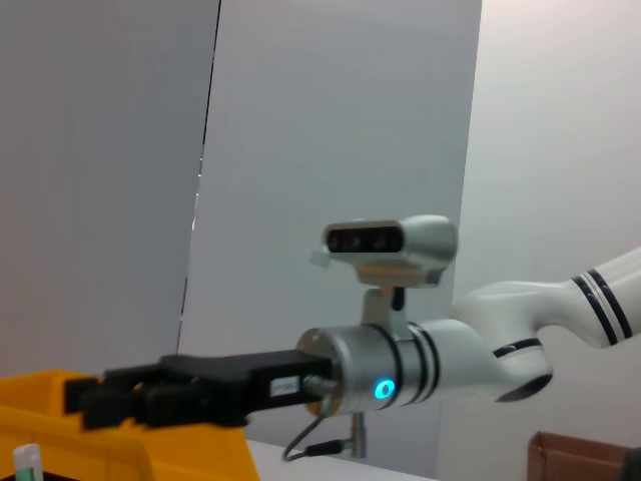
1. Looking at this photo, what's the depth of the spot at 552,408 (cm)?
around 242.4 centimetres
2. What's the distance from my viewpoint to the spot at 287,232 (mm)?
around 917 millimetres
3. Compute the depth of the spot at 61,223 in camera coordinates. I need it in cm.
around 65.2 centimetres
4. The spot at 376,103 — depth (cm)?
around 92.4 centimetres
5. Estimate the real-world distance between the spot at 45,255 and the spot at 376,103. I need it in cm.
around 52.1 centimetres
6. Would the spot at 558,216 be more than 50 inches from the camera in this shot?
yes
